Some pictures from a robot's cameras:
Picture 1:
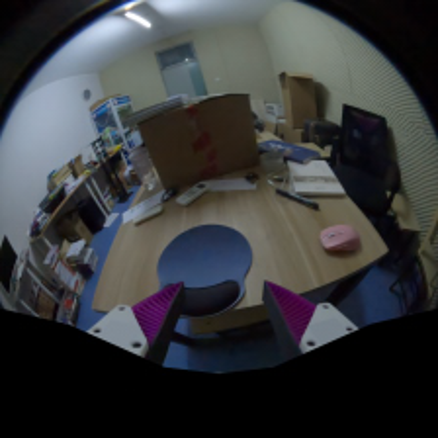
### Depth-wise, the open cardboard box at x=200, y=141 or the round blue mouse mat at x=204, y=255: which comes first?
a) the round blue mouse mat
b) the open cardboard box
a)

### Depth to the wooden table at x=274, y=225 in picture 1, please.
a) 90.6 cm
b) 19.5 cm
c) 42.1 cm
c)

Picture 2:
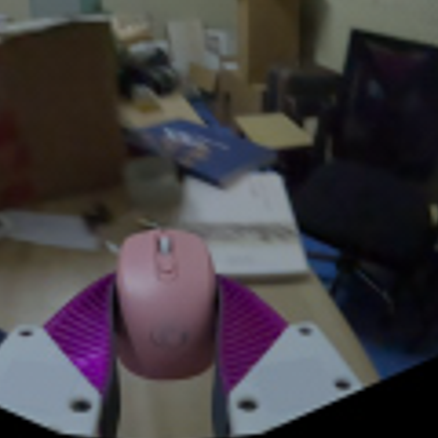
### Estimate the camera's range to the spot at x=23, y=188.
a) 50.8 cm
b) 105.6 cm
a)

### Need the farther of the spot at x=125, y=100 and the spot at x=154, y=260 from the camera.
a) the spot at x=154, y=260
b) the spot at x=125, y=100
b)

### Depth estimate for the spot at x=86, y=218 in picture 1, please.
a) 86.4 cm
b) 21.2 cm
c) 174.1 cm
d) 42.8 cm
c)

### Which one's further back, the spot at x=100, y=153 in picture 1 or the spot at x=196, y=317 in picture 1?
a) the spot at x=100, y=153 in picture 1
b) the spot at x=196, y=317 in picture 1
a)

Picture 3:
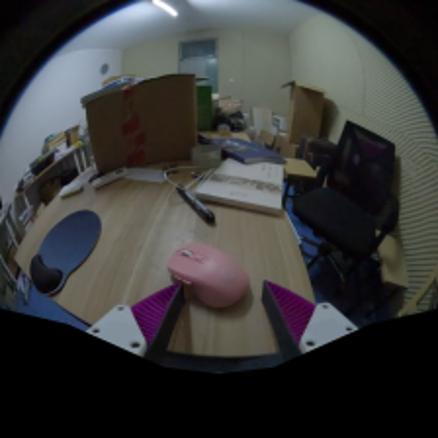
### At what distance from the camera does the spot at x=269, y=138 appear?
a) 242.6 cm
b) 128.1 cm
a)

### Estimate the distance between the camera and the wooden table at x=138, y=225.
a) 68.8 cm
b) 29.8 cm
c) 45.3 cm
b)

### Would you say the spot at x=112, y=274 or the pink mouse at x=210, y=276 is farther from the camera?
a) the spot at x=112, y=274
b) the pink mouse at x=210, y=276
a)

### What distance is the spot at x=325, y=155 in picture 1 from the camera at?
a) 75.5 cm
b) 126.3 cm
b)

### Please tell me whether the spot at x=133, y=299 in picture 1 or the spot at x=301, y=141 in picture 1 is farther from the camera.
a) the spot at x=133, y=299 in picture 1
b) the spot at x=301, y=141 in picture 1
b)

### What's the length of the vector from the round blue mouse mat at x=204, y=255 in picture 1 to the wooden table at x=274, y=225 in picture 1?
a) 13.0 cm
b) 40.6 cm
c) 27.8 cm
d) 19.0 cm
d)

